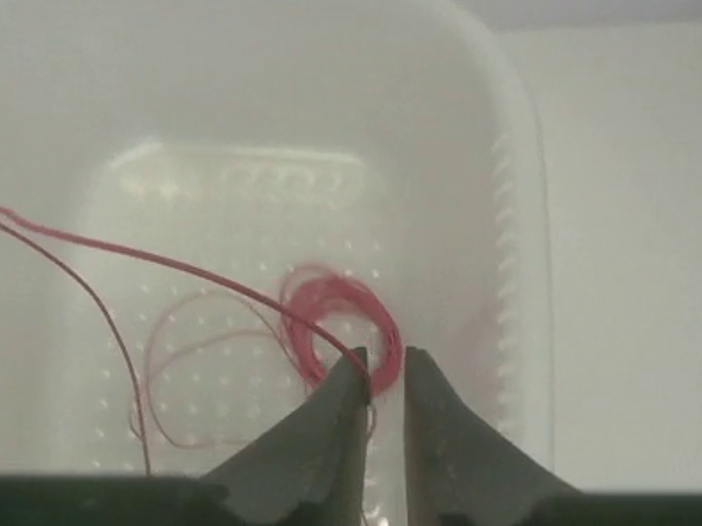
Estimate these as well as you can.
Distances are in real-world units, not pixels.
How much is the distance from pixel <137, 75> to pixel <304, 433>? Roughly 34.3 centimeters
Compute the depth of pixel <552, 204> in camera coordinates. Roughly 46.6 centimeters
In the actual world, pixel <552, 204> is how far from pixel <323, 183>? Roughly 15.5 centimeters
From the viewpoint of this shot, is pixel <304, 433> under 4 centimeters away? No
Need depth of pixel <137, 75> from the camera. Roughly 39.5 centimeters
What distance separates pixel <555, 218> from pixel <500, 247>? Roughly 16.2 centimeters
